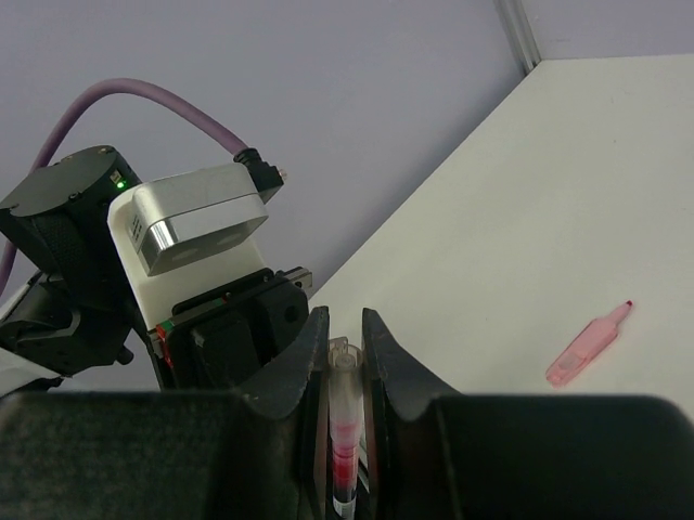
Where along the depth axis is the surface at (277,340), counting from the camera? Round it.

~18 cm.

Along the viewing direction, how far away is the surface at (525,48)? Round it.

~81 cm.

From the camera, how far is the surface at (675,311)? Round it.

~41 cm.

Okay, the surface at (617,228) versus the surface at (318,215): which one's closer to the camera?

The surface at (617,228).

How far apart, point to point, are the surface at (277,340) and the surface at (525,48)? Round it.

~86 cm.

